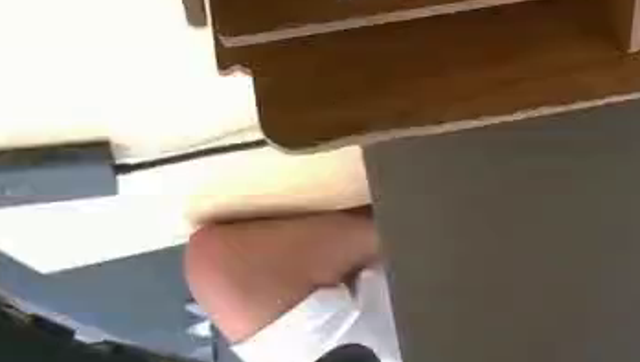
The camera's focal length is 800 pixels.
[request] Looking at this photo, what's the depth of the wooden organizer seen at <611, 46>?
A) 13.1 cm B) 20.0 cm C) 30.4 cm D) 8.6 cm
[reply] B) 20.0 cm
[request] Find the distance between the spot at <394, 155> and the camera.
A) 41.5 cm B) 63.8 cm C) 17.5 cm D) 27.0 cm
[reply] A) 41.5 cm
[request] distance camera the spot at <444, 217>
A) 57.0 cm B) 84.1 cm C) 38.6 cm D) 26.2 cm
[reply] C) 38.6 cm
